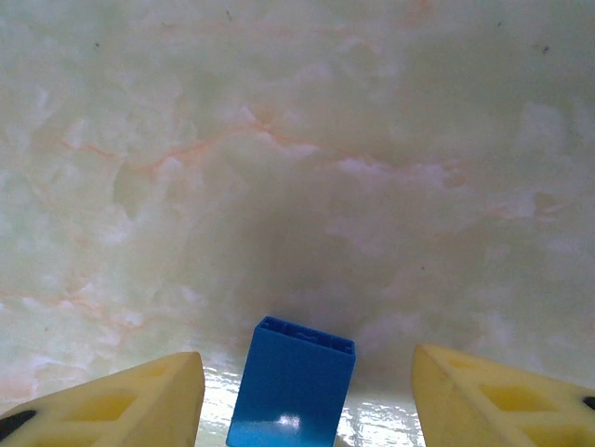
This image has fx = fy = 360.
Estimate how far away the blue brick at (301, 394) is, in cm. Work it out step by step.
Real size: about 3.2 cm
Edges: (242, 379), (343, 405)
Size in pixels = sqrt((343 - 242)^2 + (405 - 379)^2) = 104 px
Distance from the camera = focal length * real size / size in pixels = 360 * 3.2 / 104 = 11.1 cm
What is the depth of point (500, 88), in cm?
11.7
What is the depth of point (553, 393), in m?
0.07
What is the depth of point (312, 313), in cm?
12.3
